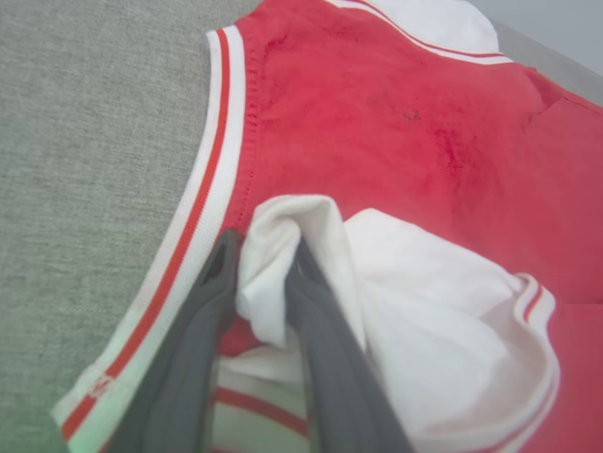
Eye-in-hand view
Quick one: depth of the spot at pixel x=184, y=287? ~0.095 m
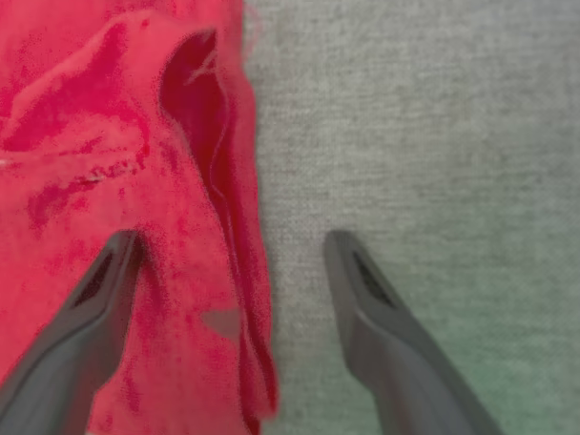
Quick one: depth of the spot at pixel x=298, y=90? ~0.106 m
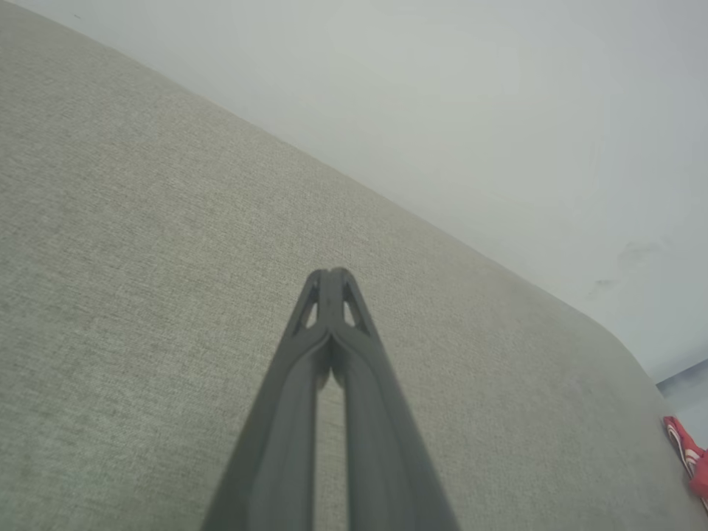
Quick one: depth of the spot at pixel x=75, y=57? ~0.309 m
